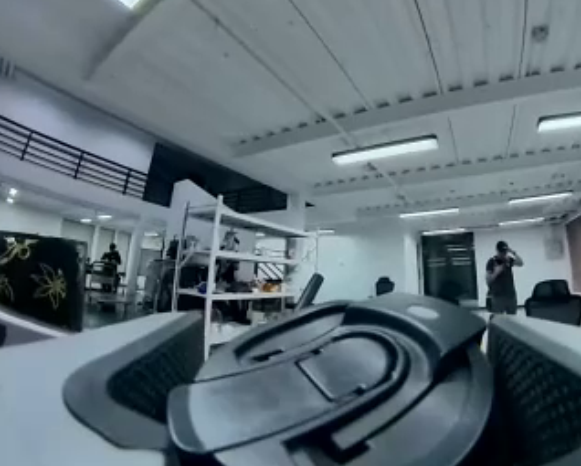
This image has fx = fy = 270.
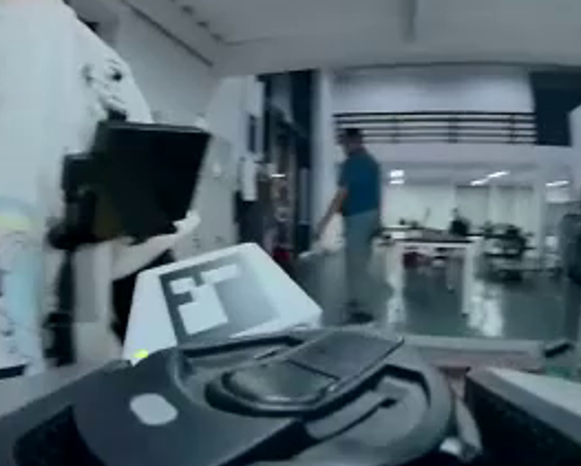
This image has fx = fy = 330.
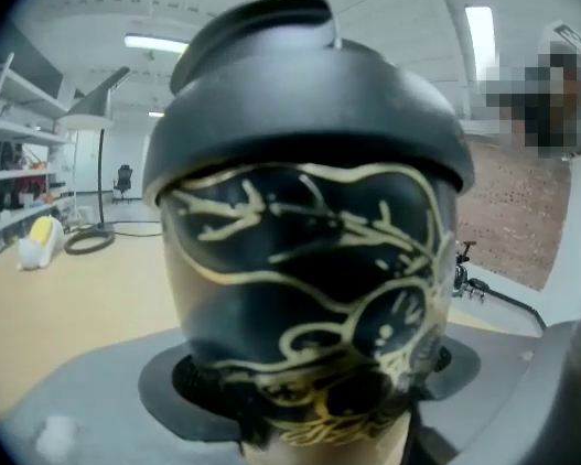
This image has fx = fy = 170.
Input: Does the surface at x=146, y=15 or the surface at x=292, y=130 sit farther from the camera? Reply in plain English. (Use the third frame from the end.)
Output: Looks like the surface at x=292, y=130.
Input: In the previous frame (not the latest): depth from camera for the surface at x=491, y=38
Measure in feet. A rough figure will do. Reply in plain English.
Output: I'd estimate 7 feet.
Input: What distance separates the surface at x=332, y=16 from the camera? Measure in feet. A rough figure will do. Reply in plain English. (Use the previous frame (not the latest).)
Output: Somewhere near 7 feet.
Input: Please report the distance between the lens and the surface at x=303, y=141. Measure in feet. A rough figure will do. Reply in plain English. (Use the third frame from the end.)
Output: I'd estimate 9 feet.
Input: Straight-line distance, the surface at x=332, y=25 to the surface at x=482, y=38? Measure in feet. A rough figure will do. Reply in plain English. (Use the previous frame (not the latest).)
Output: It comes to 4 feet.
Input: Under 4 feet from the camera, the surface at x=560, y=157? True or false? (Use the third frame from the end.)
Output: False
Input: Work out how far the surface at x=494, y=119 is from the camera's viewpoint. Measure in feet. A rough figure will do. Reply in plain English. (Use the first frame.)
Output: I'd estimate 7 feet.
